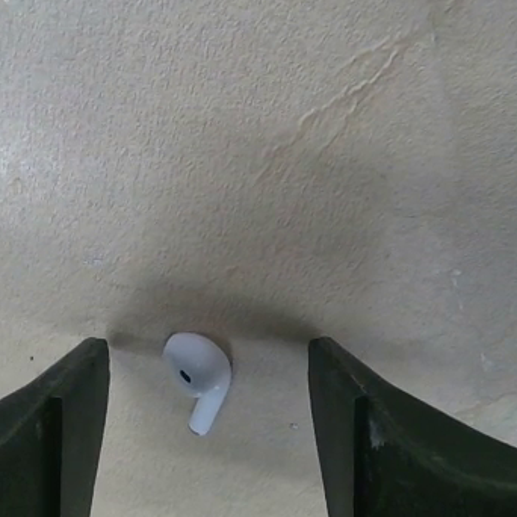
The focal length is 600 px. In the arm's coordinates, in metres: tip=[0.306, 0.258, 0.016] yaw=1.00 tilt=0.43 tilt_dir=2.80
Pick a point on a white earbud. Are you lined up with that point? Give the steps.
White earbud: pixel (197, 362)
Going straight down, the gripper lands at: (208, 348)
Gap right in the picture ≈ -0.002 m
Gap up in the picture ≈ -0.004 m
Picture right, in the arm's axes = (cos(yaw), sin(yaw)) = (cos(1.00), sin(1.00)) = (0.540, 0.841)
Picture up, in the arm's axes = (-sin(yaw), cos(yaw)) = (-0.841, 0.540)
Move = gap right × picture right + gap up × picture up = -0.002 × (0.540, 0.841) + (-0.004) × (-0.841, 0.540) = (0.002, -0.004) m
Goal = tip + move = (0.306, 0.258) + (0.002, -0.004) = (0.308, 0.254) m
Distance to move = √(0.002² + (-0.004)²) = 0.004 m
Lined up (within 0.02 m)? 0.004 < 0.02, so yes
